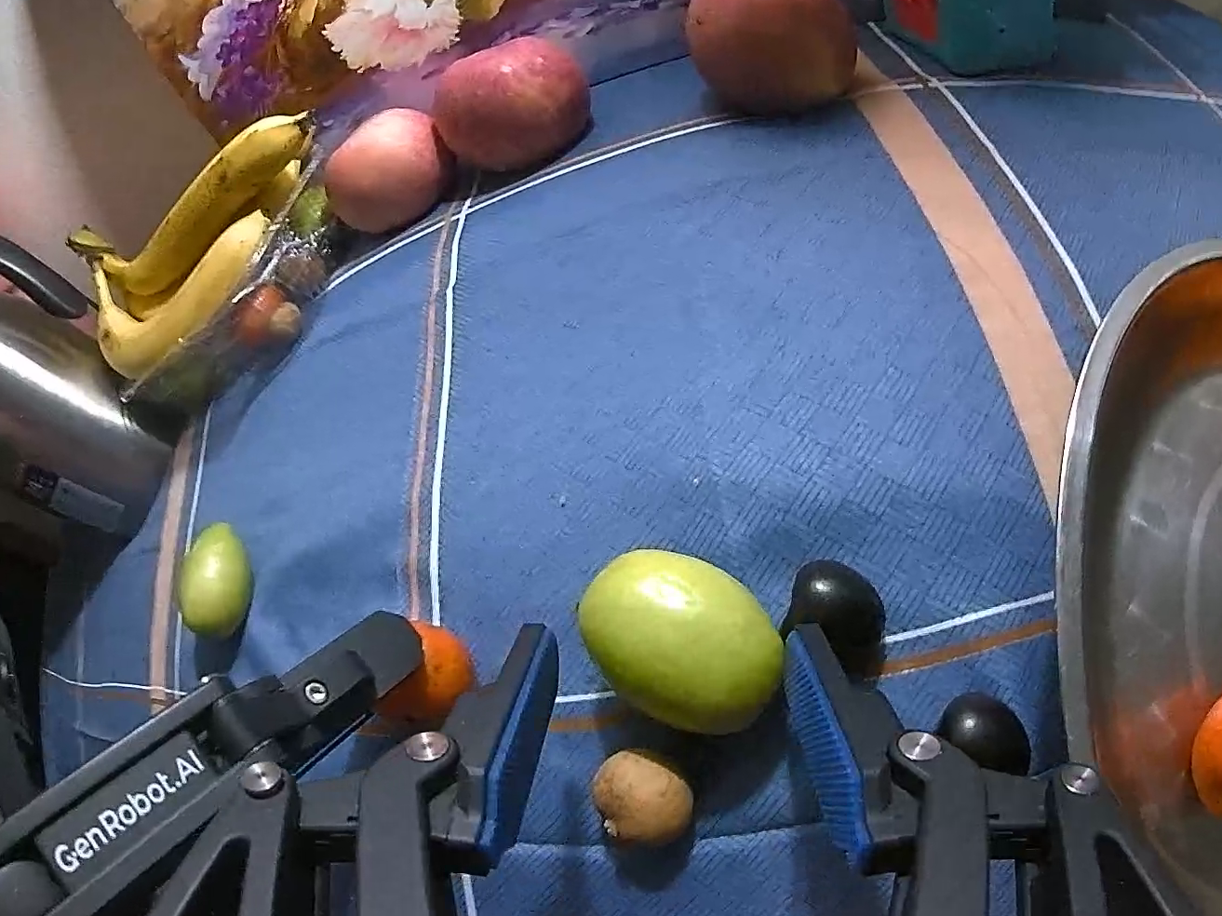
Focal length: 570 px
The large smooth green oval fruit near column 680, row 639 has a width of 5.0 cm.
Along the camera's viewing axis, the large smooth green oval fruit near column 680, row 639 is 11.9 cm out.
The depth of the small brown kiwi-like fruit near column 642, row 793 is 12.3 cm.
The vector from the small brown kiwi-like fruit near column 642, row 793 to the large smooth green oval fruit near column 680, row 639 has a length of 4.1 cm.
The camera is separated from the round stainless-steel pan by 11.6 cm.
